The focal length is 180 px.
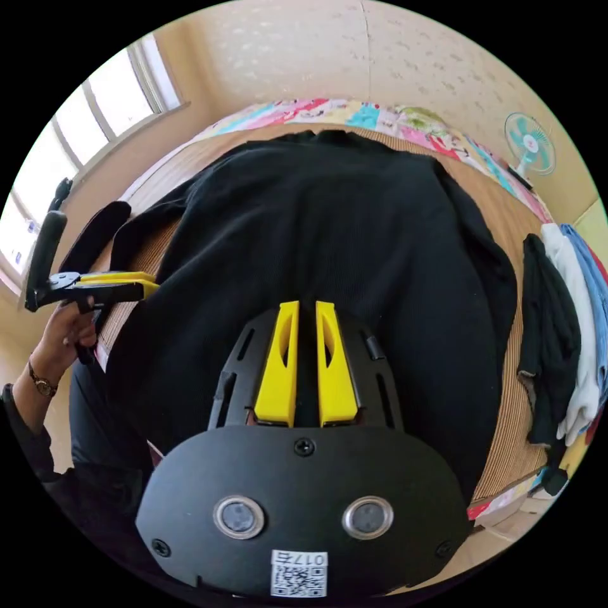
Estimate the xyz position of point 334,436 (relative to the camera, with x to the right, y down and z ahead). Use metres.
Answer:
(0.009, 0.038, 0.047)

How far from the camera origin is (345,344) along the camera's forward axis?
0.088 m

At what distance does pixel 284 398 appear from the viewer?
6.4 cm

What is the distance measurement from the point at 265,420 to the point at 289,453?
1.9 cm

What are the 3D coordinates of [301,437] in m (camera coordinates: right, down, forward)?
(-0.001, 0.039, 0.046)

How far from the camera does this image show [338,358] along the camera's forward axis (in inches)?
3.17

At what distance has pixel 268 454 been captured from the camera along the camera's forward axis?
42 mm

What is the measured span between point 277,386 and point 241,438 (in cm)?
2.7

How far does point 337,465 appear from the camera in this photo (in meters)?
0.039

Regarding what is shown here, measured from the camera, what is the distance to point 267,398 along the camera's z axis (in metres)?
0.064

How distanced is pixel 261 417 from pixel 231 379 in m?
0.023

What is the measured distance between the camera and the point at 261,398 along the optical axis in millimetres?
64

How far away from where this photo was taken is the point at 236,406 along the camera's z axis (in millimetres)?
61

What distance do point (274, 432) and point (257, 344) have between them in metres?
0.047

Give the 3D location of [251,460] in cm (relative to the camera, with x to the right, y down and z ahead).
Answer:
(-1.5, 4.3, 4.0)

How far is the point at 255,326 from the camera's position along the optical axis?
0.098 metres

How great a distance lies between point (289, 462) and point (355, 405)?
1.30 inches
